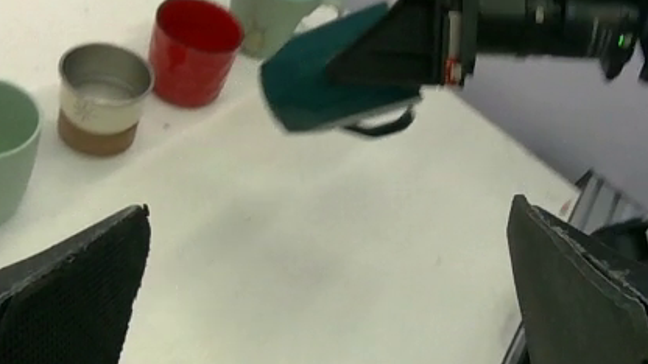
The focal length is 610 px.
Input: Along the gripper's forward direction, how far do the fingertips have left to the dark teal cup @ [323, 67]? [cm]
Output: 23.4 centimetres
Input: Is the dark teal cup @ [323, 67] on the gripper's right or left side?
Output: Left
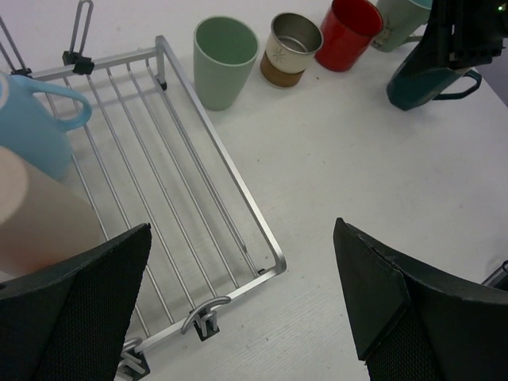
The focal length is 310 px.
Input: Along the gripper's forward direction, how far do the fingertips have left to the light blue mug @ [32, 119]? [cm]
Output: 13.1 centimetres
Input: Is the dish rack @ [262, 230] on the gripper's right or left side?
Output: Right
